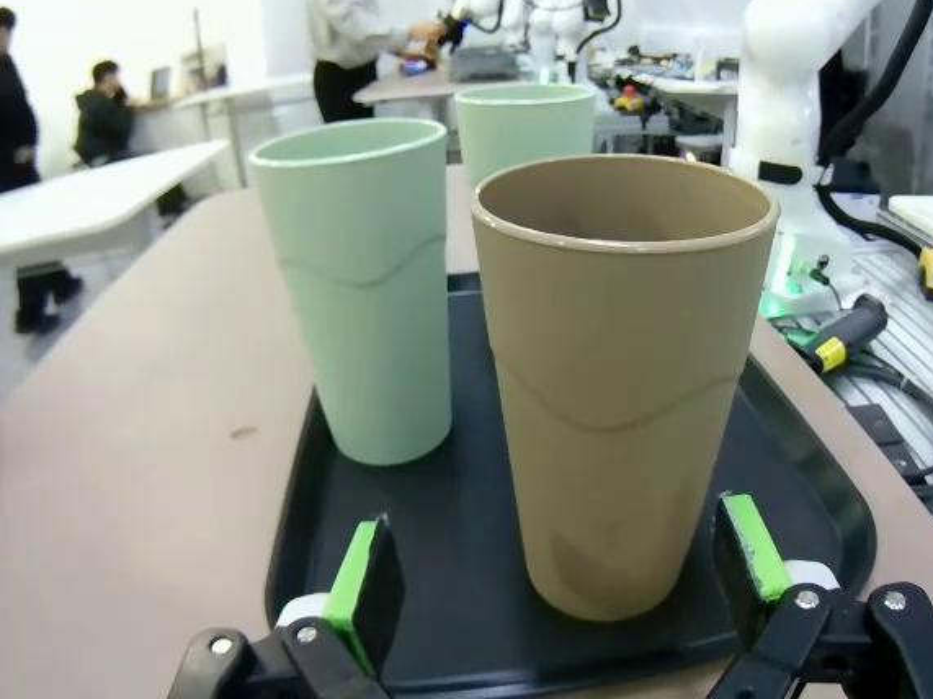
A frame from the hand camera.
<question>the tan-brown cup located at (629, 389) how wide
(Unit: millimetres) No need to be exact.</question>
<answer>70mm</answer>
